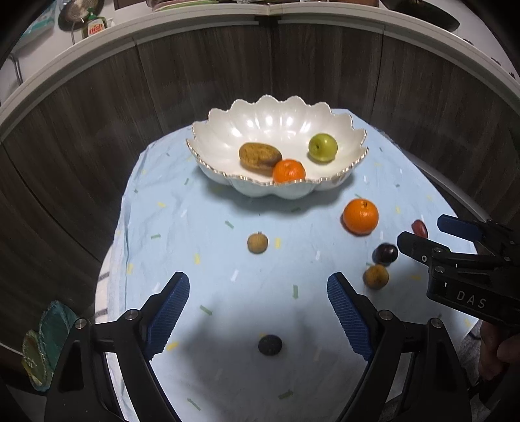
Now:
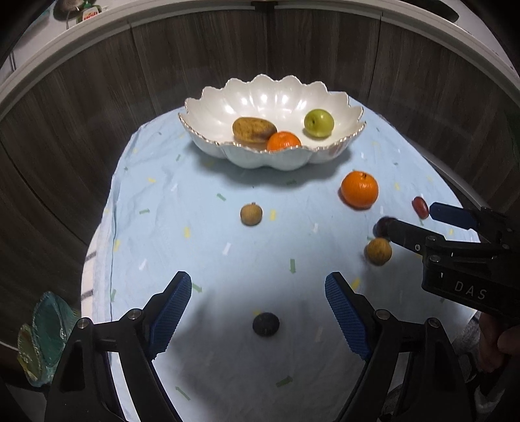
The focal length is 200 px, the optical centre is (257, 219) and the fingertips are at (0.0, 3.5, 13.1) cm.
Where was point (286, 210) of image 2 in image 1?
[290, 238]
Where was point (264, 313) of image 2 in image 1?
[268, 335]
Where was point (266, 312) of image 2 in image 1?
[271, 334]
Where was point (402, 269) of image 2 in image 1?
[399, 292]
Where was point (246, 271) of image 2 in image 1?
[252, 297]
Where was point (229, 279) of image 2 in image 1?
[236, 304]
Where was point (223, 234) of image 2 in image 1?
[231, 261]
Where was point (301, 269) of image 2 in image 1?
[303, 295]
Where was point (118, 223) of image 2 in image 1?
[130, 247]
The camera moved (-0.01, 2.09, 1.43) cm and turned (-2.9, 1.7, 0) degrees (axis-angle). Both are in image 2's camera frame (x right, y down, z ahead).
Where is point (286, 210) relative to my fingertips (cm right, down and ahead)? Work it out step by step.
Same point in image 1: (290, 238)
Lens distortion: small
With the camera's turn undone = (290, 238) rotated by (2.9, -1.7, 0) degrees = (284, 228)
Shift in y = 228 - 210 = 18 px
Pixels from centre = 228 - 219 = 9 px
Depth = (focal length * move down - pixels from centre * move ahead) / shift = (200 * 2.09 - 9 * 1.43) / 18 = (418 - 12.87) / 18 = 405.13 / 18 = 22.5 cm
Right of the camera = (x - centre x) * depth / focal length = (286 - 257) * 22.5 / 200 = 3.3 cm
Down from the camera = (y - centre y) * depth / focal length = (210 - 219) * 22.5 / 200 = -1.0 cm
From the fingertips = (right, down, depth) - fingertips = (3.3, -1.0, 22.5) - (0.0, 3.5, 13.1) = (3.3, -4.5, 9.4) cm
Would closing now pinch that exact spot? no
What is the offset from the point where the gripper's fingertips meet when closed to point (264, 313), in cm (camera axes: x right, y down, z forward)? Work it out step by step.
Same point in image 1: (268, 335)
Lens distortion: too large to triangulate
Depth by eye: about 15.2 cm
Right of the camera: about 0.6 cm
Down from the camera: about 7.7 cm
From the fingertips = (right, down, depth) - fingertips = (0.6, 7.7, 15.2) - (0.0, 3.5, 13.1) = (0.6, 4.2, 2.1) cm
Would closing now pinch that exact spot? no
